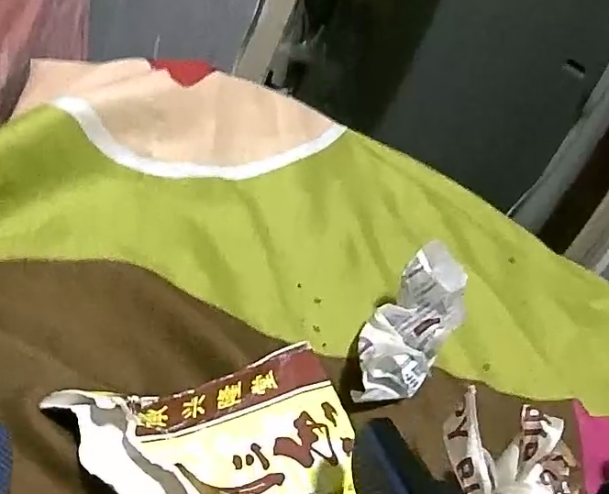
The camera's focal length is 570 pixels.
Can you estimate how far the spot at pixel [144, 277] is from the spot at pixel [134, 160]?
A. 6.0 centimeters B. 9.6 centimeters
A
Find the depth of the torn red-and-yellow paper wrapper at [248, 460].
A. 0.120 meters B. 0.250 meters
A
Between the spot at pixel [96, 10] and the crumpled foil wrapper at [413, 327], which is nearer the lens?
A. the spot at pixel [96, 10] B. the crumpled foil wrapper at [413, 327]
B
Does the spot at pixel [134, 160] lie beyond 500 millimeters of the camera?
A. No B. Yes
A
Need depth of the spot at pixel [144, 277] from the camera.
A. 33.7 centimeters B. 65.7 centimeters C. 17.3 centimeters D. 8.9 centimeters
C
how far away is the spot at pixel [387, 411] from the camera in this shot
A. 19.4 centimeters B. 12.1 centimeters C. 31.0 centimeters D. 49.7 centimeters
A
